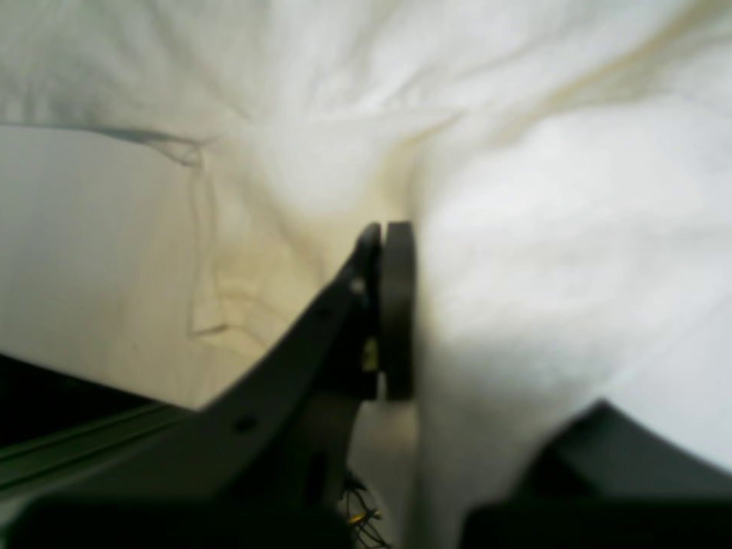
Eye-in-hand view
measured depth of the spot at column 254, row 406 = 64 mm
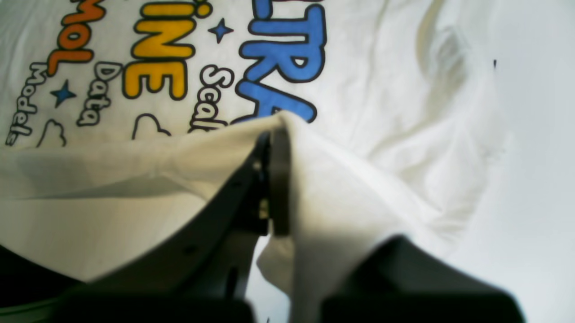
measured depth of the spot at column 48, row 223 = 221 mm
